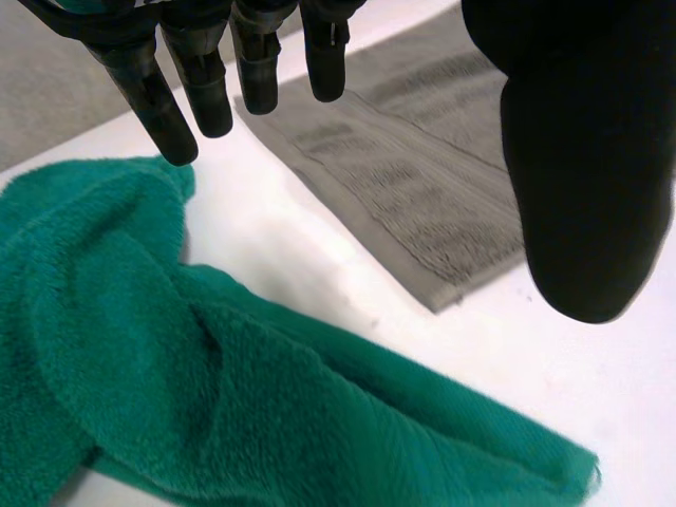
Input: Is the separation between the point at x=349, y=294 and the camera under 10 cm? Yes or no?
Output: no
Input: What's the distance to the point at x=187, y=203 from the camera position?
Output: 36.0 cm
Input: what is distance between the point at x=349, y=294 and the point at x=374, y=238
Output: 4.7 cm
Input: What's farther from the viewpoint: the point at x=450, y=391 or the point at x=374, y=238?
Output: the point at x=374, y=238
